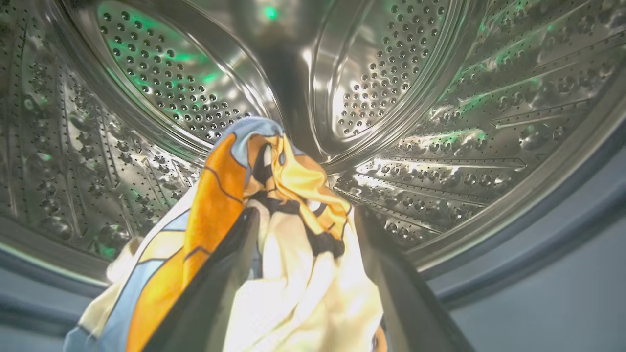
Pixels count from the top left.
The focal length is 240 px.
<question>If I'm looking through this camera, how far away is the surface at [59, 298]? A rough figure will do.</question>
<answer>12 cm</answer>
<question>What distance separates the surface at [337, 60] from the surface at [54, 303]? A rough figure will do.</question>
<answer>35 cm</answer>
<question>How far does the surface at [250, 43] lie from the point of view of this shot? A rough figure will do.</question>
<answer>31 cm</answer>
